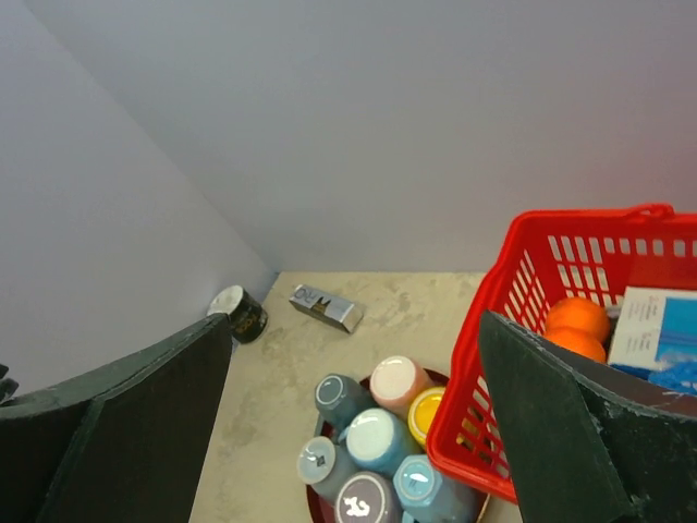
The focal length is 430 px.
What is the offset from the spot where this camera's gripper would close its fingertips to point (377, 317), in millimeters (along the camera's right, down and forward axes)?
(42, 81, 711)

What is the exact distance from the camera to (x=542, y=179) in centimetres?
59.5

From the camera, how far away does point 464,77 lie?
52.4cm

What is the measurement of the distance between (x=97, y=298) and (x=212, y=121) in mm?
397

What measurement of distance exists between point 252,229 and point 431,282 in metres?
0.447

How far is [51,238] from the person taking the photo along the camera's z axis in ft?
2.441

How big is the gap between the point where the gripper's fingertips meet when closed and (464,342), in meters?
0.324

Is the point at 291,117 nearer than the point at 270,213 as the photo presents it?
Yes

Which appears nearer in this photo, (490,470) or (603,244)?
(490,470)

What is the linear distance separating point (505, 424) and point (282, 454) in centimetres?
72.1

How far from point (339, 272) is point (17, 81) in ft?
2.248

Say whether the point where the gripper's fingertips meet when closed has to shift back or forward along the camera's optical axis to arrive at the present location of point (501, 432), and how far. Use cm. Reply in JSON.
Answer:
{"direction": "back", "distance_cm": 2.5}

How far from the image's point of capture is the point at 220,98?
71.5cm

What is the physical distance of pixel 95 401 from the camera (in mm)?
73

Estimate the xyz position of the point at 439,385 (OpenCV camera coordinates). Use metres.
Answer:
(0.131, 0.185, 0.679)

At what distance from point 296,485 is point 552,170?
62.7 cm

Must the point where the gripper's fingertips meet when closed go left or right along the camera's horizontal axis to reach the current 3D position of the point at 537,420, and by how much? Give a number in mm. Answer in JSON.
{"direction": "right", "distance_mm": 44}

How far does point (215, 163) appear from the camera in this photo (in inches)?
34.27

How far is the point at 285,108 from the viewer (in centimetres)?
67.7

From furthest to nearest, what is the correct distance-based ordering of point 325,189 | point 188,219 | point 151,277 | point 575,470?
point 188,219 → point 151,277 → point 325,189 → point 575,470

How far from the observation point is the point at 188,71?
0.696 metres

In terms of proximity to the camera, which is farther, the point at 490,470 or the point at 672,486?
the point at 490,470

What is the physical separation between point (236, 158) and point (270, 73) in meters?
0.231

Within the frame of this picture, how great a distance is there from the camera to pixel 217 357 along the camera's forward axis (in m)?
0.134

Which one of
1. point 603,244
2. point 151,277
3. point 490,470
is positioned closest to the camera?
point 490,470

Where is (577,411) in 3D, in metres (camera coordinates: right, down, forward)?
(0.042, 0.027, 0.081)

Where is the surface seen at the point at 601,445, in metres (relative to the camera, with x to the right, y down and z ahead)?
(0.042, 0.031, 0.073)
